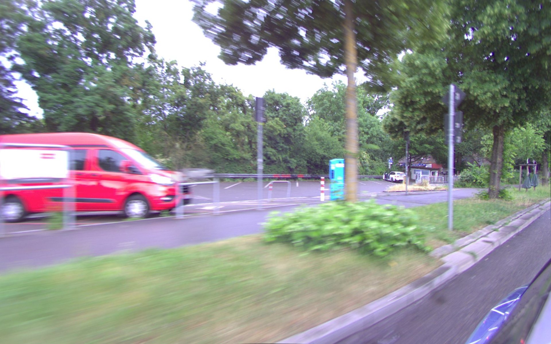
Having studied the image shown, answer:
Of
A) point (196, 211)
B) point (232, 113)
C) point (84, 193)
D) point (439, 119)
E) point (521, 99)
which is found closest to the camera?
point (84, 193)

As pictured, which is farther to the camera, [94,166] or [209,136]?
[209,136]

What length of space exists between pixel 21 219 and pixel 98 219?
6.28 ft

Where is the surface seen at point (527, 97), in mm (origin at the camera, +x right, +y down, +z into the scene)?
(9498, -2546, 10568)

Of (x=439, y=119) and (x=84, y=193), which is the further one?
(x=439, y=119)

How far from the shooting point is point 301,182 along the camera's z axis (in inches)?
1094

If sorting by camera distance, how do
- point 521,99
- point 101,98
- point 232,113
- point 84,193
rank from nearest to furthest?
1. point 84,193
2. point 521,99
3. point 101,98
4. point 232,113

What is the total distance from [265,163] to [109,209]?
70.3 ft

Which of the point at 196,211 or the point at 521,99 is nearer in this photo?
the point at 196,211

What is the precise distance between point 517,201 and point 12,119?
27.9 m

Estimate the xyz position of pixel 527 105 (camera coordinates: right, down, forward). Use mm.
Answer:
(9234, -2205, 10269)

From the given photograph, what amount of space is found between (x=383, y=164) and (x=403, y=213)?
37640 millimetres

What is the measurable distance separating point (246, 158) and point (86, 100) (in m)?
13.2

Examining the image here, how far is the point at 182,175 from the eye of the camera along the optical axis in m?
7.25

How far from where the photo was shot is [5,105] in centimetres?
1698

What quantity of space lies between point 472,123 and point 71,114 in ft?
70.7

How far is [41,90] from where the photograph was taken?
16.8 meters

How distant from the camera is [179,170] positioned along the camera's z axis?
714 cm

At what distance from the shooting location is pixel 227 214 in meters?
7.67

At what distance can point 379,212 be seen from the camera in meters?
8.10

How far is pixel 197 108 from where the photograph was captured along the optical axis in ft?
82.8

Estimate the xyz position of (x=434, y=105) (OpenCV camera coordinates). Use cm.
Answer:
(715, -265, 1250)

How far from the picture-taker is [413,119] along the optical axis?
14.4 meters
